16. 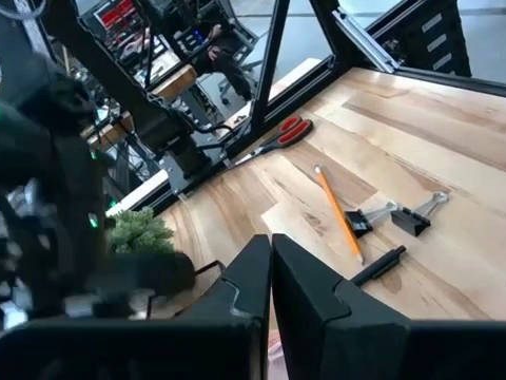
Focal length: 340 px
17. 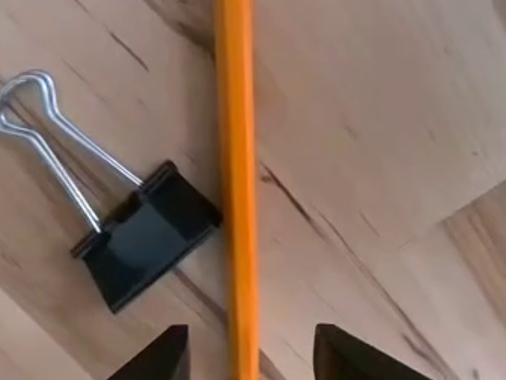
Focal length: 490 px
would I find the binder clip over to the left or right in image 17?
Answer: Left
